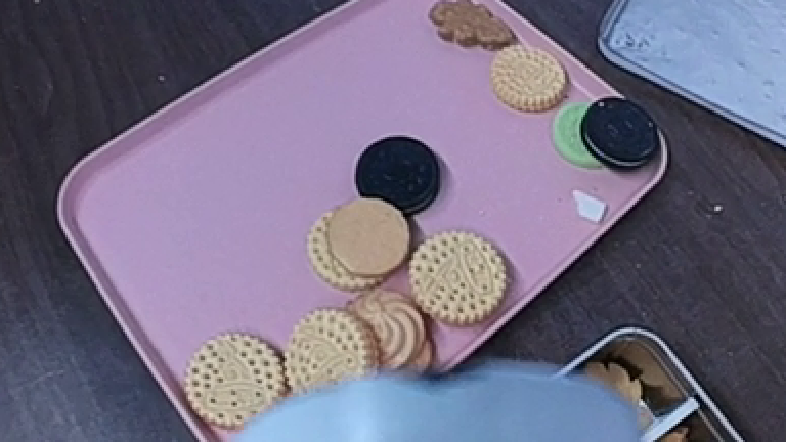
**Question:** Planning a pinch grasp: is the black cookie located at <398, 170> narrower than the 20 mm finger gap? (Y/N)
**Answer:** N.

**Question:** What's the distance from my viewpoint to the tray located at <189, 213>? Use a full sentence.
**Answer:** In camera coordinates, the tray located at <189, 213> has a depth of 362 mm.

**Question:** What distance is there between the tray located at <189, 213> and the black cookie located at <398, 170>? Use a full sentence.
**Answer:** The 3D distance between the tray located at <189, 213> and the black cookie located at <398, 170> comes to 117 mm.

